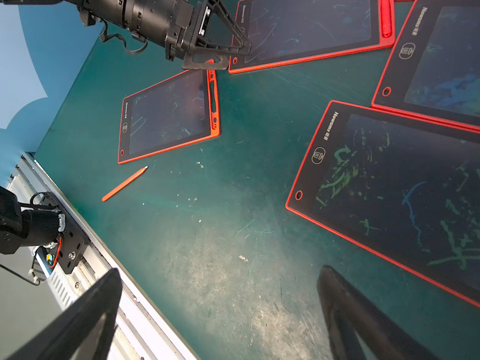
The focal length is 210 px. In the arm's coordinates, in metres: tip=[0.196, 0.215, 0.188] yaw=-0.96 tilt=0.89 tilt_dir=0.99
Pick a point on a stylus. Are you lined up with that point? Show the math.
Stylus: pixel (124, 184)
Spot straight below the gripper: (282, 261)
Error right in the image ~ -0.278 m
Error up in the image ~ 0.116 m
Image right, in the arm's axes = (cos(yaw), sin(yaw)) = (cos(-0.96), sin(-0.96)) = (0.574, -0.819)
Image up, in the arm's axes = (-sin(yaw), cos(yaw)) = (0.819, 0.574)
Move = error right * image right + error up * image up = -0.278 * (0.574, -0.819) + 0.116 * (0.819, 0.574) = (-0.065, 0.294) m
Target = tip + move = (0.196, 0.215) + (-0.065, 0.294) = (0.131, 0.509) m
Length of the move = sqrt((-0.065)**2 + 0.294**2) = 0.301 m
Lined up (within 0.02 m)? 0.301 >= 0.02, so no
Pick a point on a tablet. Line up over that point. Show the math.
Tablet: pixel (401, 183)
Spot straight below the gripper: (282, 261)
Error right in the image ~ 0.130 m
Error up in the image ~ 0.076 m
Image right, in the arm's axes = (cos(yaw), sin(yaw)) = (cos(-0.96), sin(-0.96)) = (0.574, -0.819)
Image up, in the arm's axes = (-sin(yaw), cos(yaw)) = (0.819, 0.574)
Move = error right * image right + error up * image up = 0.130 * (0.574, -0.819) + 0.076 * (0.819, 0.574) = (0.137, -0.063) m
Target = tip + move = (0.196, 0.215) + (0.137, -0.063) = (0.333, 0.152) m
Length of the move = sqrt(0.137**2 + (-0.063)**2) = 0.151 m
Lined up already (within 0.02 m)? 0.151 >= 0.02, so no
